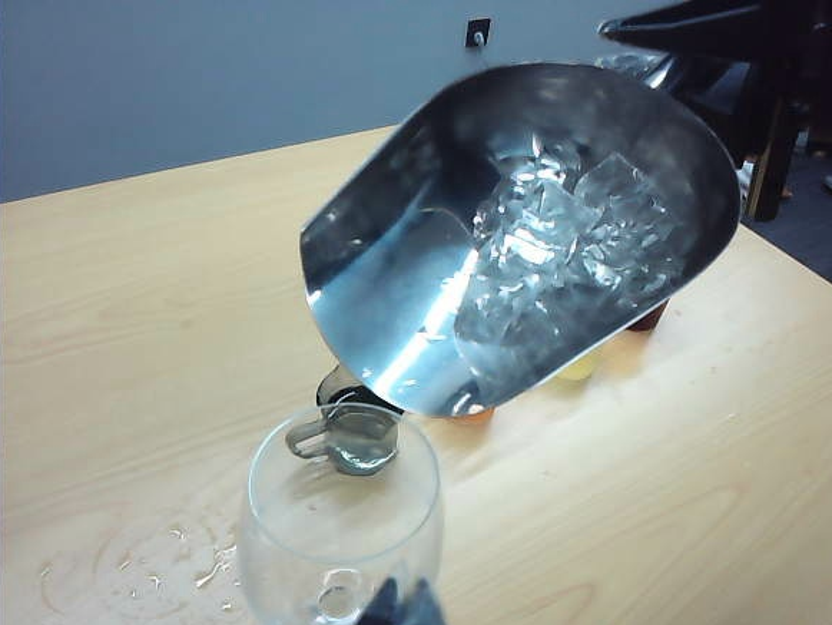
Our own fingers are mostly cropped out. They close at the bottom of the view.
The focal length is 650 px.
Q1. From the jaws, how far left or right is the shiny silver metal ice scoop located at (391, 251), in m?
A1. 0.018 left

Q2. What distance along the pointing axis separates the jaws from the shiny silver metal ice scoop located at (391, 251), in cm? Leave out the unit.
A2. 14.8

